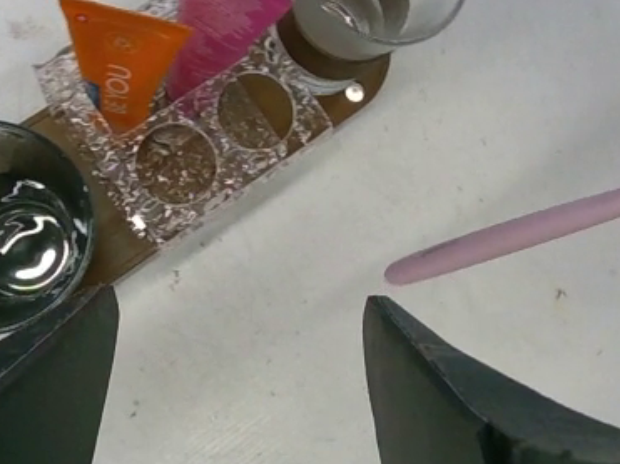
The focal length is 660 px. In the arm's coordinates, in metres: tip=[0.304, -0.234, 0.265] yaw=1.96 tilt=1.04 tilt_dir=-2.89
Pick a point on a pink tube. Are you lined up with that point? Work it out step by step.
Pink tube: at (231, 5)
Going straight down, the gripper lands at: (161, 317)
Offset right in the picture ~ 0.013 m
Offset up in the picture ~ 0.119 m
Picture right, in the arm's axes = (cos(yaw), sin(yaw)) = (cos(1.96), sin(1.96)) = (-0.379, 0.925)
Picture up, in the arm's axes = (-sin(yaw), cos(yaw)) = (-0.925, -0.379)
Move = offset right * picture right + offset up * picture up = 0.013 * (-0.379, 0.925) + 0.119 * (-0.925, -0.379) = (-0.115, -0.033) m
Goal = tip + move = (0.304, -0.234) + (-0.115, -0.033) = (0.189, -0.267) m
Distance to move = sqrt((-0.115)**2 + (-0.033)**2) = 0.120 m
Lined up (within 0.02 m)? 0.120 >= 0.02, so no
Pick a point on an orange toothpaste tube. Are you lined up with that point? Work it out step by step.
Orange toothpaste tube: at (126, 49)
Going straight down, the gripper lands at: (161, 317)
Offset right in the picture ~ -0.026 m
Offset up in the picture ~ 0.099 m
Picture right, in the arm's axes = (cos(yaw), sin(yaw)) = (cos(1.96), sin(1.96)) = (-0.379, 0.925)
Picture up, in the arm's axes = (-sin(yaw), cos(yaw)) = (-0.925, -0.379)
Move = offset right * picture right + offset up * picture up = -0.026 * (-0.379, 0.925) + 0.099 * (-0.925, -0.379) = (-0.082, -0.062) m
Goal = tip + move = (0.304, -0.234) + (-0.082, -0.062) = (0.222, -0.296) m
Distance to move = sqrt((-0.082)**2 + (-0.062)**2) = 0.103 m
Lined up (within 0.02 m)? 0.103 >= 0.02, so no
